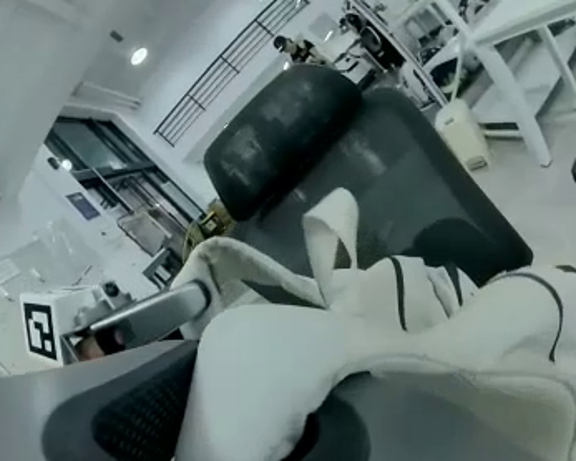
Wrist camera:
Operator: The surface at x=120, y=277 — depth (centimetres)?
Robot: around 179.1 centimetres
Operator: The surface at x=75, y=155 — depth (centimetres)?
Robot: around 338.7 centimetres
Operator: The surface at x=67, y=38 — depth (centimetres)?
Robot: around 115.9 centimetres
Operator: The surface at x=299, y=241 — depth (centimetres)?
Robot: around 51.8 centimetres
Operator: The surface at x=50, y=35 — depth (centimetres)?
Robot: around 104.0 centimetres
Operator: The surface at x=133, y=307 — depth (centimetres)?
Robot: around 16.1 centimetres
